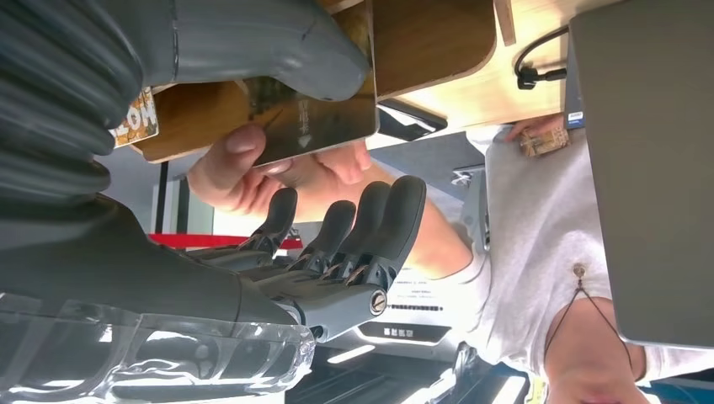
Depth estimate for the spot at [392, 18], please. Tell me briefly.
About 142 mm.

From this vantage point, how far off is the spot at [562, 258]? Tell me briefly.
Roughly 552 mm.

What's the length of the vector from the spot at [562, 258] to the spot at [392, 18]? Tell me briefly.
Roughly 532 mm in a straight line.

